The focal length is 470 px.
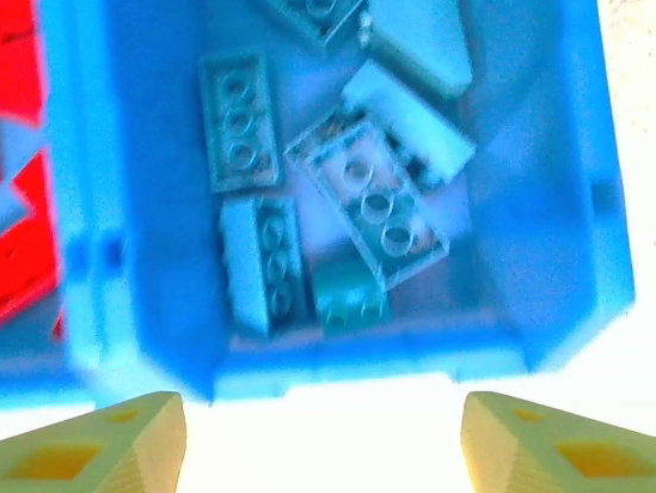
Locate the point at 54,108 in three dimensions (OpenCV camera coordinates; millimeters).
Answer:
(-82, -41, 136)

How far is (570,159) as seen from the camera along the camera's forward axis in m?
0.136

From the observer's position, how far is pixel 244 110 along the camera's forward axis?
0.732 ft

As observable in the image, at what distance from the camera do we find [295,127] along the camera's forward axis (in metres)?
0.241

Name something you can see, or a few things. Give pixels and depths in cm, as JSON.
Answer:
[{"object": "bin", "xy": [559, 248], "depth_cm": 14.8}]

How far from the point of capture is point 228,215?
0.708ft

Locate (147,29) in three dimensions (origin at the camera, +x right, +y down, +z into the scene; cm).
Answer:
(-6.5, -7.9, 16.5)

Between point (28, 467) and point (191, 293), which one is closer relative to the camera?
point (28, 467)

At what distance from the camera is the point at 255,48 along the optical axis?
225 mm

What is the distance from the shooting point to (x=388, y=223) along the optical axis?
19.7 centimetres

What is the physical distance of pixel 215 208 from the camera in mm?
223

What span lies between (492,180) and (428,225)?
35mm

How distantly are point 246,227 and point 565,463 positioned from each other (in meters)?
0.169

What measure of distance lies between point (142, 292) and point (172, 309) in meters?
0.022

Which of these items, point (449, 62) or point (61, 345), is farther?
point (61, 345)

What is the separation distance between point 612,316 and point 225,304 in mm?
155

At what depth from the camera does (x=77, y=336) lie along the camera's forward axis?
0.446ft

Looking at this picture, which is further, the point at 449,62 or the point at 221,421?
the point at 221,421
